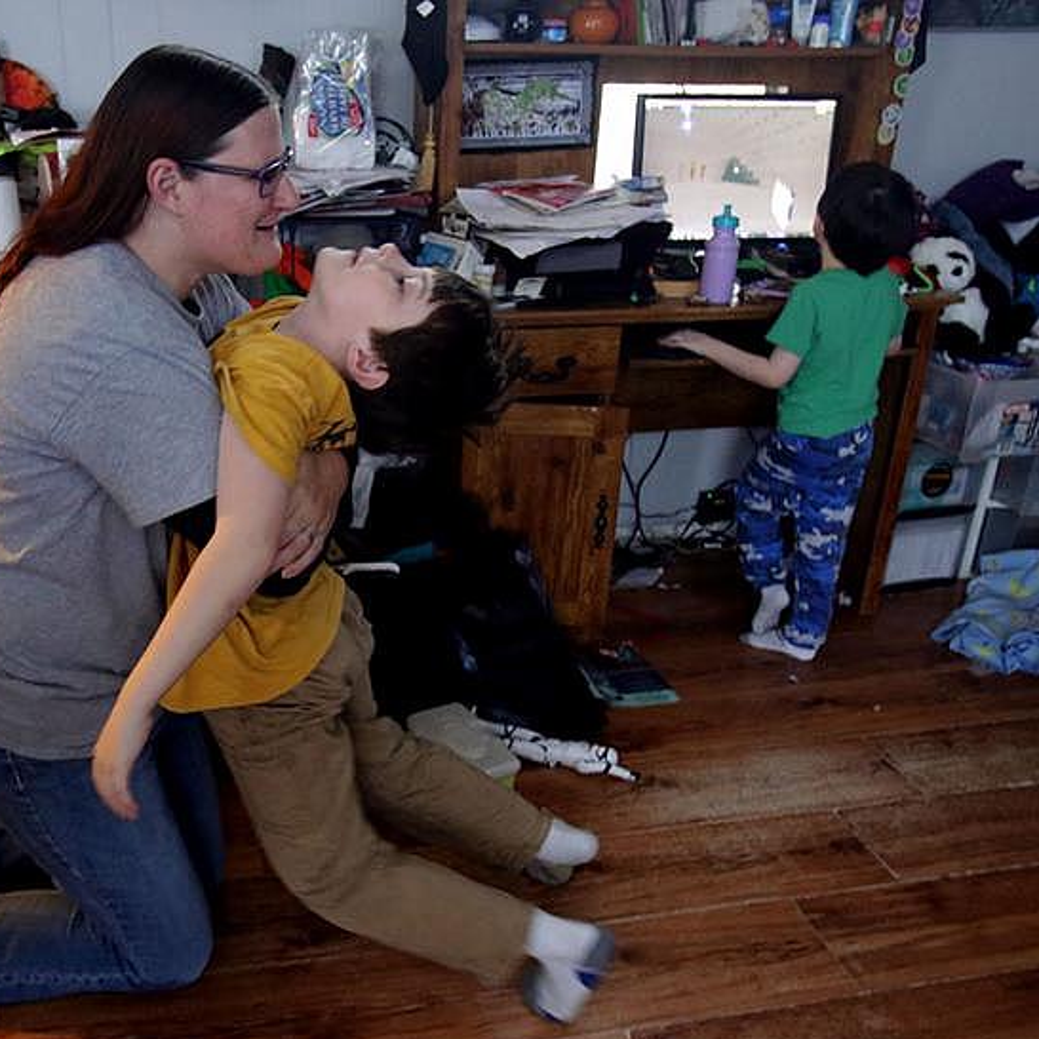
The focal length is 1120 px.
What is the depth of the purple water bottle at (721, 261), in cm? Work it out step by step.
Opposite edges: (727, 204), (714, 305)
Real size ≈ 22.9 cm
Size in the image = √((727 − 714)² + (305 − 204)²) = 102 px
Distance from the camera = focal length × real size ÷ size in the image = 1120 × 22.9 ÷ 102 = 251.5 cm
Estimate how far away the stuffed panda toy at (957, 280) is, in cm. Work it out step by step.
Opposite edges: (930, 235), (975, 353)
Real size ≈ 32.0 cm
Size in the image = √((975 − 930)² + (353 − 235)²) = 126 px
Distance from the camera = focal length × real size ÷ size in the image = 1120 × 32.0 ÷ 126 = 284.4 cm
